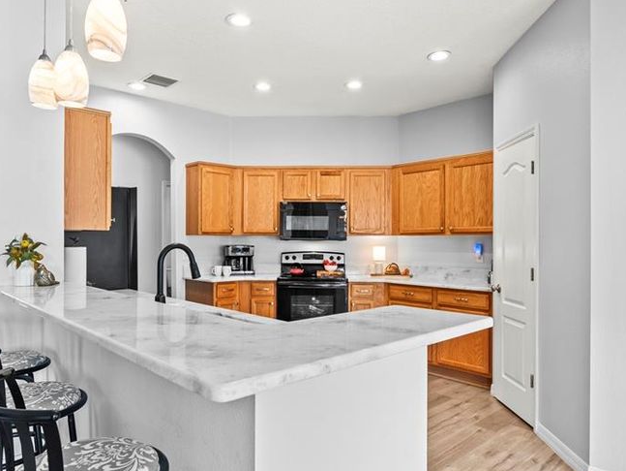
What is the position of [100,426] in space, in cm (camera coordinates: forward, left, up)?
(196, 86, -77)

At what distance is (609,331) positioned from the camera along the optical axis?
8.15 ft

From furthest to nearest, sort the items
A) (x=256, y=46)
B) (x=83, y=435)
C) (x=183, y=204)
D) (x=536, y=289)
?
(x=183, y=204)
(x=256, y=46)
(x=536, y=289)
(x=83, y=435)

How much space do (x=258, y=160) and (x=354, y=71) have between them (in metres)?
1.98

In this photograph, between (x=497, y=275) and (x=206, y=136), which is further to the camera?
(x=206, y=136)

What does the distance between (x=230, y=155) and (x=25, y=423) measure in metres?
5.01

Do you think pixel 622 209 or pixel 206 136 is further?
pixel 206 136

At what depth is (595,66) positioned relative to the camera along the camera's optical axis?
2.54 m

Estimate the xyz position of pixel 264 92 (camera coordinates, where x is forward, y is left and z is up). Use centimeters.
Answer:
(487, 49, 143)

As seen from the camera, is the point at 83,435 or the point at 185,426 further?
the point at 83,435

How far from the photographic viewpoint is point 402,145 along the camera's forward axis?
18.8ft

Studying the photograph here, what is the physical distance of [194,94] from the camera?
4.93 metres

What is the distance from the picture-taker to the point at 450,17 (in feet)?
10.5

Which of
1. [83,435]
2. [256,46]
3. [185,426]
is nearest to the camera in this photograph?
[185,426]

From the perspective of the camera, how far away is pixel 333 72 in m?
4.27

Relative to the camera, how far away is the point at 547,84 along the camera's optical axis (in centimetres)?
303

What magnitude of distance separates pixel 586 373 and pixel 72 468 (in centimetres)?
248

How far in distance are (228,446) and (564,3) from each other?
2.98 metres

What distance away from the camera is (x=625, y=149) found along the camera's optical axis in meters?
2.44

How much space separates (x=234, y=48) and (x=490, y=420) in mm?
3329

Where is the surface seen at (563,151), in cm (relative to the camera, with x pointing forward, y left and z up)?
(281, -145, 49)

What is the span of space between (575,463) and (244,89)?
4.02m

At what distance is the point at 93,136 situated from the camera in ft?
10.2
